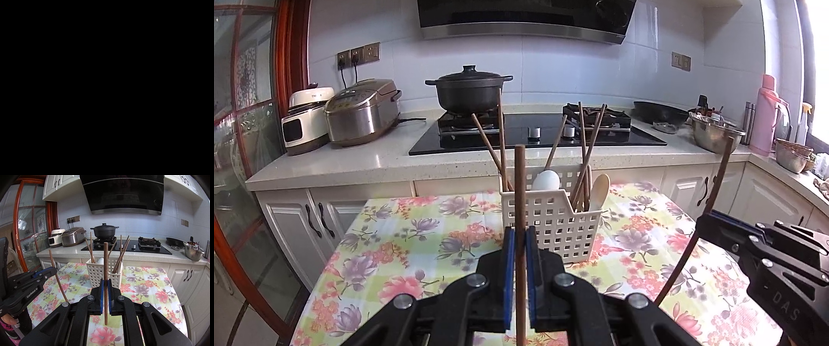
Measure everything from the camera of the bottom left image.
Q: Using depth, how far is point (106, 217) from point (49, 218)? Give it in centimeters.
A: 103 centimeters
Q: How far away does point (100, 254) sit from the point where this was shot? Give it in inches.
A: 23 inches
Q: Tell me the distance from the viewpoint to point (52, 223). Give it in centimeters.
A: 115 centimeters
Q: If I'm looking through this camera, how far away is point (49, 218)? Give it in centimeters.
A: 106 centimeters
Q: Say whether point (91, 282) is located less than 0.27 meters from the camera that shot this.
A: no
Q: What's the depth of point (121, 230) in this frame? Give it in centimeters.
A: 103 centimeters
